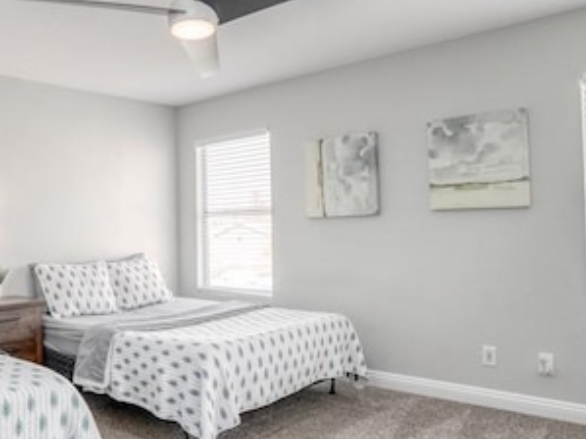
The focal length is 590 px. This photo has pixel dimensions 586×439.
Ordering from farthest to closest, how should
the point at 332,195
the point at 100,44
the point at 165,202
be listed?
the point at 165,202 > the point at 332,195 > the point at 100,44

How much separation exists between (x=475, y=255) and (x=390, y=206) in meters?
0.69

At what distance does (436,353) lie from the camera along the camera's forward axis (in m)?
4.27

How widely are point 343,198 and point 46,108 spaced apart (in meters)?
2.48

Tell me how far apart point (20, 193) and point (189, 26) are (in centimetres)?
255

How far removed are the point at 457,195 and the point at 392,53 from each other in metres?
1.12

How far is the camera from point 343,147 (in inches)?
185

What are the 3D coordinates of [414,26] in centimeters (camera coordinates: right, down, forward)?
(70, -116, 400)

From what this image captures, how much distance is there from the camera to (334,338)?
162 inches

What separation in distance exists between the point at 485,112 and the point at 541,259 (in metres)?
0.99

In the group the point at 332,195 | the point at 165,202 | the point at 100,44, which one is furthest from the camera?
the point at 165,202

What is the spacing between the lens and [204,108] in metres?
5.59

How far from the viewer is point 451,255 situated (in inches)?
167

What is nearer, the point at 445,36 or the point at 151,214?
the point at 445,36

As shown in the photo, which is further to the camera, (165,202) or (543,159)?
(165,202)

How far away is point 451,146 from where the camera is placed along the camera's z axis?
13.9ft

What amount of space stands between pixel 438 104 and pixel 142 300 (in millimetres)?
2651

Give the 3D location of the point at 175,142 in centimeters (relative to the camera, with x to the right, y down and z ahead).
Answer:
(-117, -75, 578)

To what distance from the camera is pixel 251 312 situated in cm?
429

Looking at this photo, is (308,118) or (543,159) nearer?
(543,159)

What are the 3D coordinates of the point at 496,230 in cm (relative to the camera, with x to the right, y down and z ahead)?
(127, 9, 409)

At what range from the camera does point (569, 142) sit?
12.7ft

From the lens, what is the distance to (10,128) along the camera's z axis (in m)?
4.39
